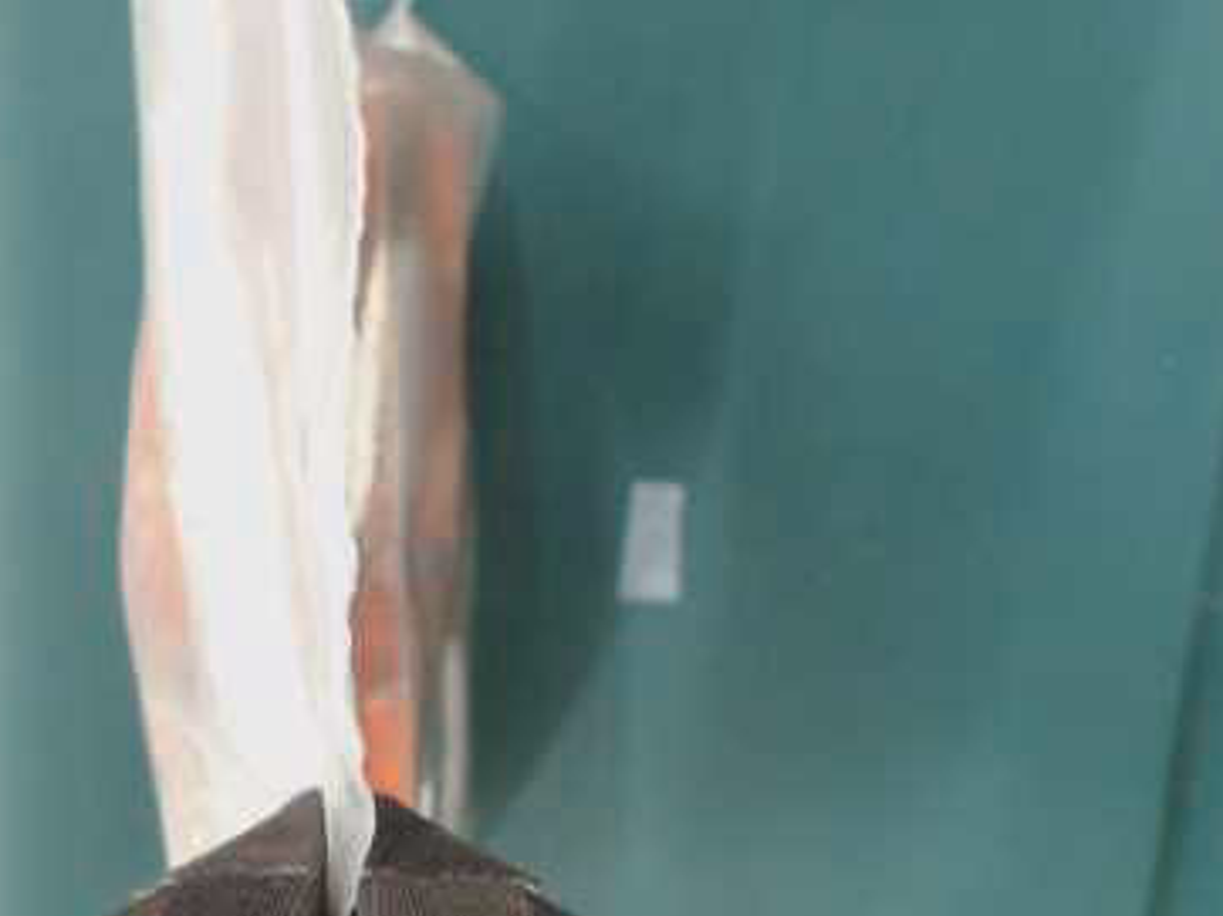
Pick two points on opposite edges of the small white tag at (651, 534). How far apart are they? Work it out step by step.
Physical span ≈ 1.9 cm
Edge pixels: (649, 607), (654, 482)
Span in pixels = √((654 - 649)² + (607 - 482)²) = 125 px
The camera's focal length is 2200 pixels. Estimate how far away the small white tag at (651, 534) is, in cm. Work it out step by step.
Distance from the camera = focal length · physical span / span in pixels = 2200 · 1.9 / 125 = 33.4 cm
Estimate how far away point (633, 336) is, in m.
0.327
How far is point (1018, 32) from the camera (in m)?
0.313
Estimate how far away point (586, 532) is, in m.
0.338
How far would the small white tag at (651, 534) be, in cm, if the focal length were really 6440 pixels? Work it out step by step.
Distance from the camera = focal length · physical span / span in pixels = 6440 · 1.9 / 125 = 97.9 cm
